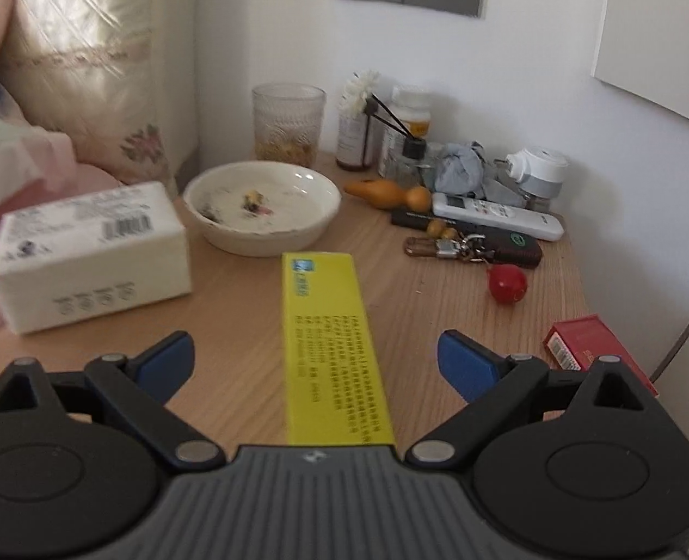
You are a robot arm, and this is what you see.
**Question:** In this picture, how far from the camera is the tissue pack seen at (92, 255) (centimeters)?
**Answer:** 21.2 cm

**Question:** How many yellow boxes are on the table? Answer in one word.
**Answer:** One

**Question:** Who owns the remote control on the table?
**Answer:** I can't tell from the photo who owns the remote control.

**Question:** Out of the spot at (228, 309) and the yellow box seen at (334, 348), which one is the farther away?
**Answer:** The spot at (228, 309)

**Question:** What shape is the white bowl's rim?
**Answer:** The rim of the white bowl is round.

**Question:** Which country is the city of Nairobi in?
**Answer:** Nairobi is in Kenya.

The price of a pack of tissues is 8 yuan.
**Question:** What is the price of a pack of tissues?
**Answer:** A pack of tissues costs 8 yuan.

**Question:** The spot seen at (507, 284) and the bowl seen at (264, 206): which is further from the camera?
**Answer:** The bowl

